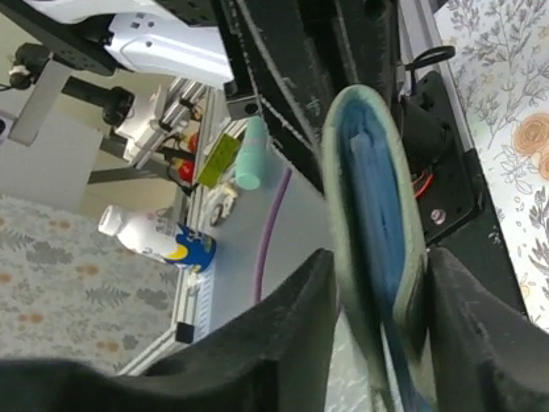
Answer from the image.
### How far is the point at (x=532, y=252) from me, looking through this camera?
Close to 15.7 in.

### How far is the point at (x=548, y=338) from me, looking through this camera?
Close to 3.1 in.

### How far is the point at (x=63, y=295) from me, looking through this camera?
Close to 86.9 in.

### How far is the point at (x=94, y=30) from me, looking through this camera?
Close to 20.6 in.

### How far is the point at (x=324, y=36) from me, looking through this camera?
Close to 7.7 in.

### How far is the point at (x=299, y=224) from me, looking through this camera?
Close to 27.8 in.

